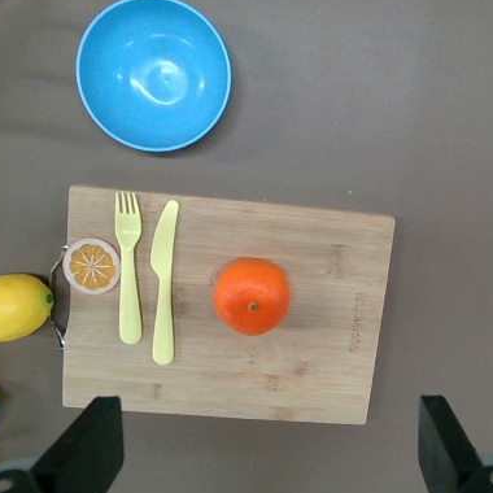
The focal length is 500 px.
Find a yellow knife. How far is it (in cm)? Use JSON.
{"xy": [165, 231], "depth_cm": 50.7}
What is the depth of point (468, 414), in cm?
58.8
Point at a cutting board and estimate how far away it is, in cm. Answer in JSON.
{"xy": [306, 370], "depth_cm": 54.8}
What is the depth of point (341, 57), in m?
0.51
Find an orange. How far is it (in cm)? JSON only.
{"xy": [252, 295], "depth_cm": 47.1}
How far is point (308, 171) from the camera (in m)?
0.53
